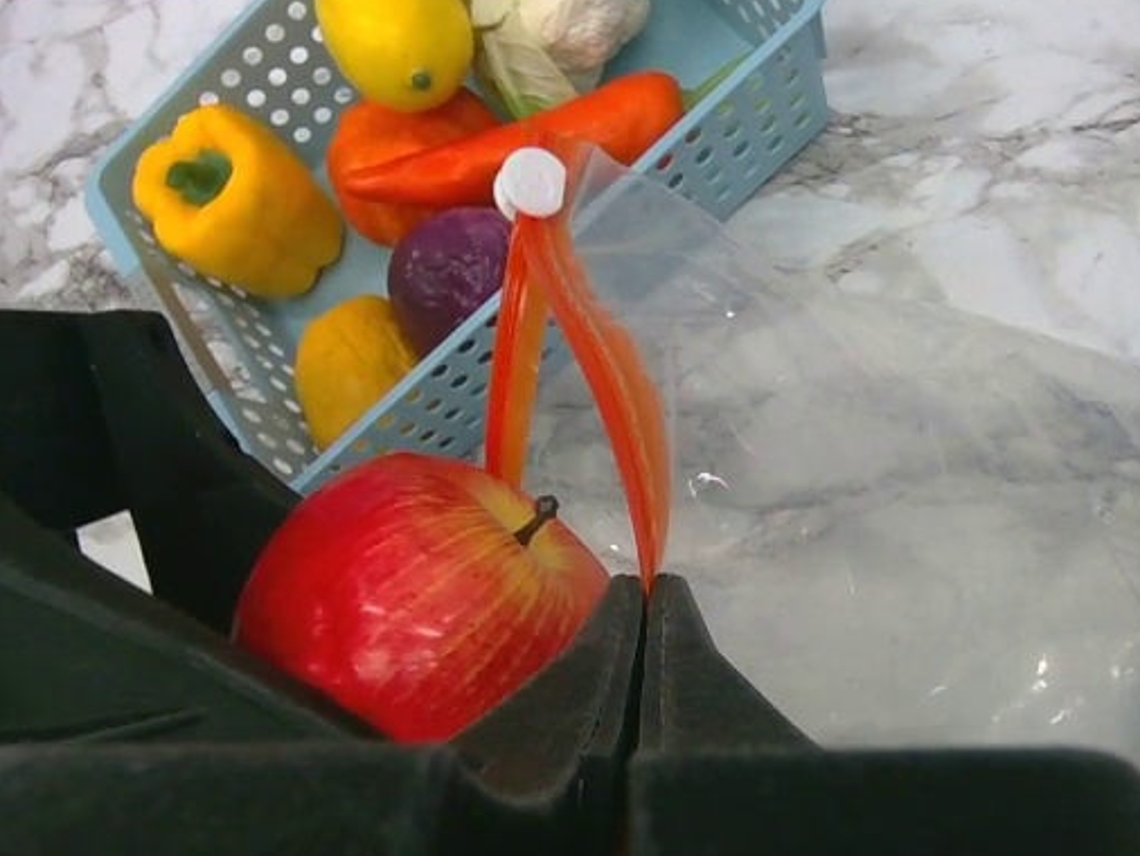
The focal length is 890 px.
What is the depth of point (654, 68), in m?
0.421
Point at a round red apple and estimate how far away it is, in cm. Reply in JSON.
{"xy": [415, 591], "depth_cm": 15.2}
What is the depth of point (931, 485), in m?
0.354
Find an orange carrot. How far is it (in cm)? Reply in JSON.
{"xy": [634, 111], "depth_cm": 35.7}
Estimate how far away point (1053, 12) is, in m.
0.375
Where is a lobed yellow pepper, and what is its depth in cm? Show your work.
Position in the image: (235, 203)
Endpoints: (186, 262), (294, 153)
Size in pixels = sqrt((294 - 186)^2 + (262 - 153)^2) = 153 px
Real size: about 7.0 cm
Distance = focal length * real size / size in pixels = 890 * 7.0 / 153 = 40.7 cm
